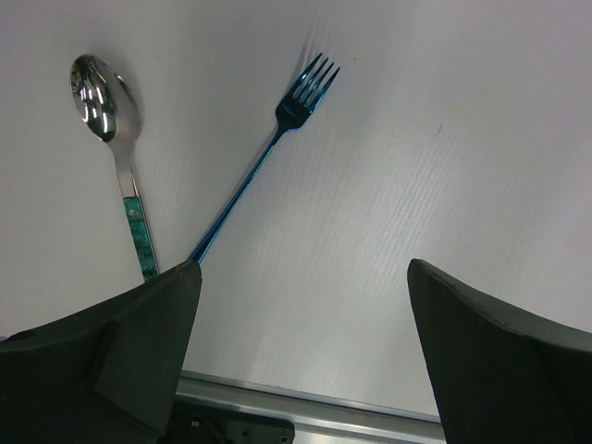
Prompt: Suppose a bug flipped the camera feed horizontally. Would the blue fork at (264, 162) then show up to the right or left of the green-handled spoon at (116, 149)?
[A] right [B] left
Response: [B]

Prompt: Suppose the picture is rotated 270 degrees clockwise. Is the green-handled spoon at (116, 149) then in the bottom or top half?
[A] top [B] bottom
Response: [B]

